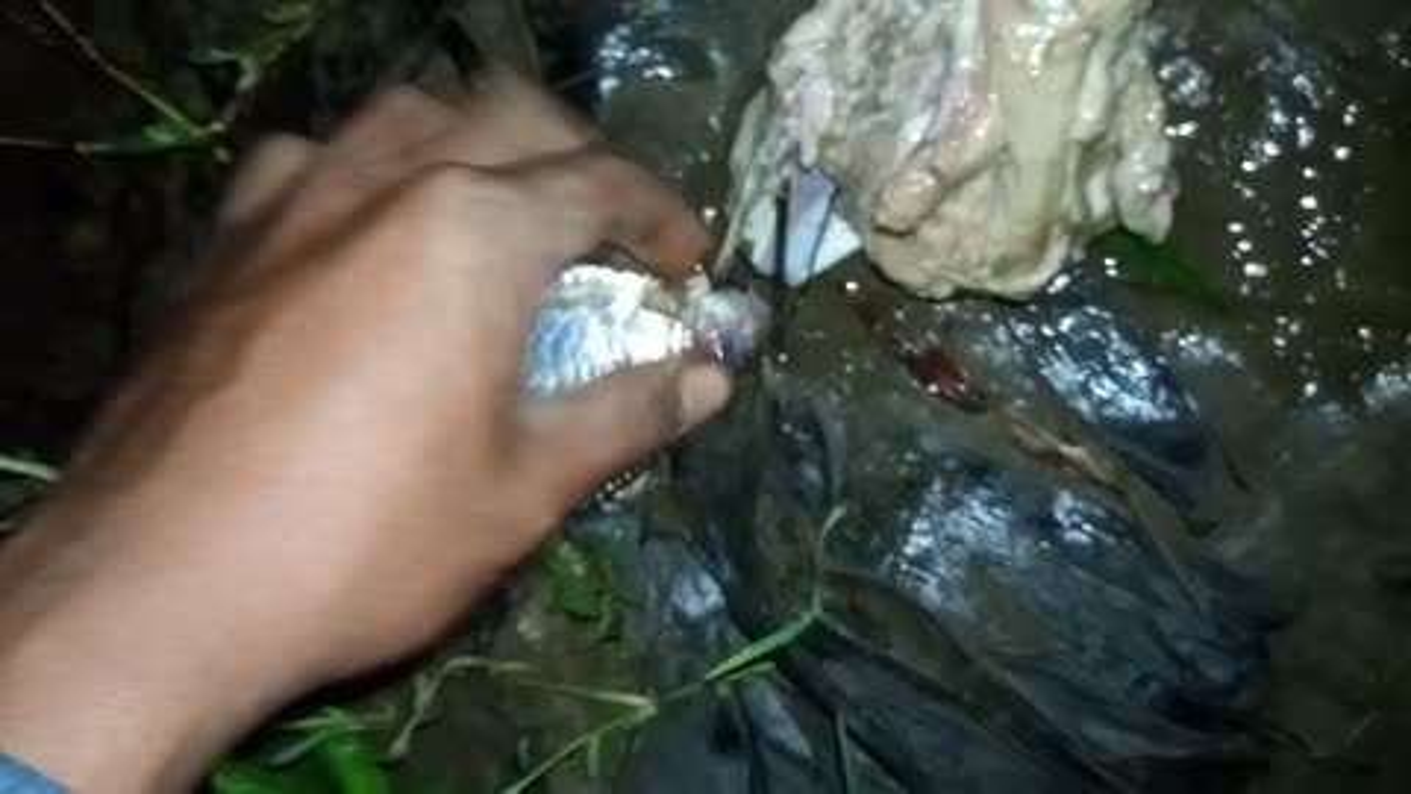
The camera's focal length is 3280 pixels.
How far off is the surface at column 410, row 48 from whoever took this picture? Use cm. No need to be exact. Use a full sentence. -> Measured from the camera, the surface at column 410, row 48 is 102 centimeters away.
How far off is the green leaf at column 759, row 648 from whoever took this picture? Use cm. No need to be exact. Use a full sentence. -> Measured from the camera, the green leaf at column 759, row 648 is 94 centimeters away.
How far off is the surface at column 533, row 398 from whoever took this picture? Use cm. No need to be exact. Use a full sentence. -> Measured from the camera, the surface at column 533, row 398 is 83 centimeters away.
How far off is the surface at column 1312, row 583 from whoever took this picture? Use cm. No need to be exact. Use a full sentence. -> Measured from the camera, the surface at column 1312, row 583 is 98 centimeters away.
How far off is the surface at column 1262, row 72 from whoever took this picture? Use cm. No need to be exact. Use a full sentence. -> Measured from the camera, the surface at column 1262, row 72 is 99 centimeters away.
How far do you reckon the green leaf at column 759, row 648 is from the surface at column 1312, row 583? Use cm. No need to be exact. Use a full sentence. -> The actual distance between the green leaf at column 759, row 648 and the surface at column 1312, row 583 is close to 17 centimeters.
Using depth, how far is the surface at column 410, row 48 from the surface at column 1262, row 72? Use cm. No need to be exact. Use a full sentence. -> Taking depth into account, the surface at column 410, row 48 and the surface at column 1262, row 72 are 26 centimeters apart.
